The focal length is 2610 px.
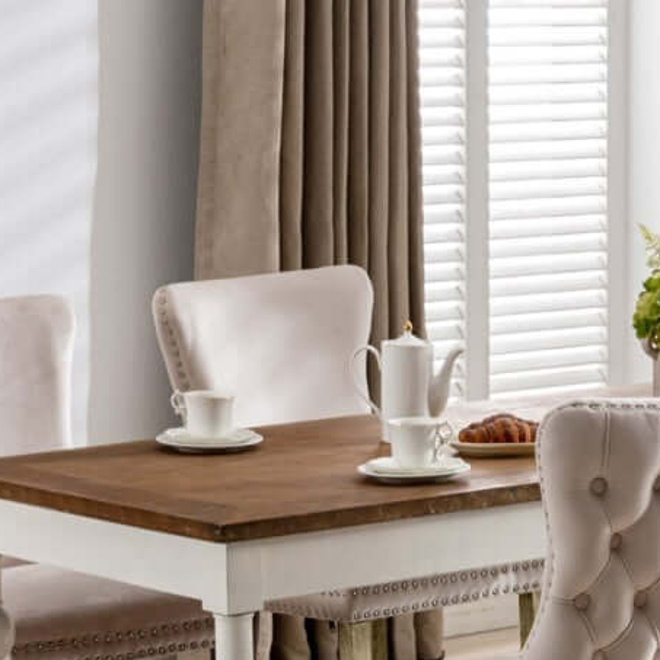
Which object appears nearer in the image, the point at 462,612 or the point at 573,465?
the point at 573,465

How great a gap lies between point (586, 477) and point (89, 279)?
250cm

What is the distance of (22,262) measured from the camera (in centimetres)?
552

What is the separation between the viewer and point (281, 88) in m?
5.63

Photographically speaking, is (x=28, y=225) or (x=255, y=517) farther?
(x=28, y=225)

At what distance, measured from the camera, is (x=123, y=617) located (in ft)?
14.2

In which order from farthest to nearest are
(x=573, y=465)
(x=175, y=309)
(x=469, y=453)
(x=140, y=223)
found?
(x=140, y=223)
(x=175, y=309)
(x=469, y=453)
(x=573, y=465)

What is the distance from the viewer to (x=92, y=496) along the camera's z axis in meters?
3.77

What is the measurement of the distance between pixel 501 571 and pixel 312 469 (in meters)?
0.76

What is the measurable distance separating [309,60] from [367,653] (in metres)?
1.57

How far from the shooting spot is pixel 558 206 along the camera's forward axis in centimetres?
655

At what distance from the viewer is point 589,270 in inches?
261

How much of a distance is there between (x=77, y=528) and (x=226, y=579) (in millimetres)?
372

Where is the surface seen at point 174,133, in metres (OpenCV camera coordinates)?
(-0.34, -0.43, 5.75)

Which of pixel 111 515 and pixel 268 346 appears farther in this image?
pixel 268 346

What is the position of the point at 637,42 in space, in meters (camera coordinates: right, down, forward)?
(0.79, -0.73, 6.69)

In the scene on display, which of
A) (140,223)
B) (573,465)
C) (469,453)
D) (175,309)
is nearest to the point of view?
(573,465)

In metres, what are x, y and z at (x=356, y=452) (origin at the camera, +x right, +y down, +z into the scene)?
(0.04, 0.20, 4.18)

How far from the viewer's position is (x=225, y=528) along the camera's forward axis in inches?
138

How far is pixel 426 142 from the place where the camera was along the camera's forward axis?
20.6 feet

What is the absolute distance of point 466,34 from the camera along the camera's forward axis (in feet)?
20.7

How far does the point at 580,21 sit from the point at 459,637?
1578 mm

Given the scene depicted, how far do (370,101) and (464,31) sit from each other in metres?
0.56
